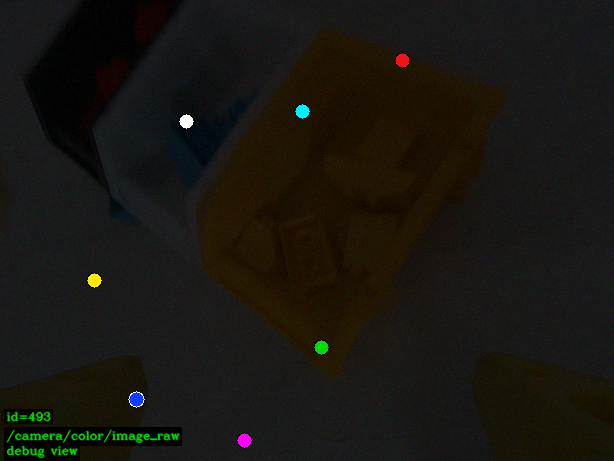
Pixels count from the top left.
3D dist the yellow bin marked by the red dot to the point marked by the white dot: 163 mm
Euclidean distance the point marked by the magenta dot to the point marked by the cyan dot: 229 mm
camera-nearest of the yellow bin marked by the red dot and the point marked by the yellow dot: the yellow bin marked by the red dot
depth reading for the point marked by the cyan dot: 247 mm
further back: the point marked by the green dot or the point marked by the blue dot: the point marked by the green dot
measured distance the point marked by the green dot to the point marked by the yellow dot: 240 mm
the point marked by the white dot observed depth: 286 mm
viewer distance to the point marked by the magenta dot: 261 mm
